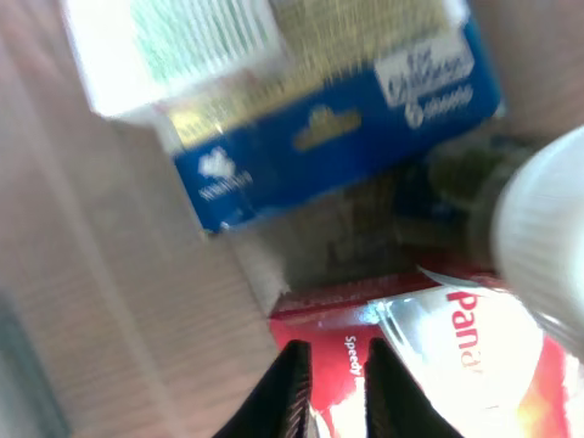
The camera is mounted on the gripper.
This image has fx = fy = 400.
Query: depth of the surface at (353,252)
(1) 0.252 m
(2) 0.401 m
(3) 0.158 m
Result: (3) 0.158 m
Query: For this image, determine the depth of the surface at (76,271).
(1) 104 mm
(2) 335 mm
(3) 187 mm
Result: (3) 187 mm
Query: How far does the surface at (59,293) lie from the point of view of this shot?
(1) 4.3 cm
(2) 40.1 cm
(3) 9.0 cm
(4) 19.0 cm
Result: (4) 19.0 cm
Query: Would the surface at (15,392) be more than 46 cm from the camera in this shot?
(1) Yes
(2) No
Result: (2) No
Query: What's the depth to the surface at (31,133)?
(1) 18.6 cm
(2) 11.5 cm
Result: (1) 18.6 cm
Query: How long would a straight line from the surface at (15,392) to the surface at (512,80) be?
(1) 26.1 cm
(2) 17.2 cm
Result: (1) 26.1 cm
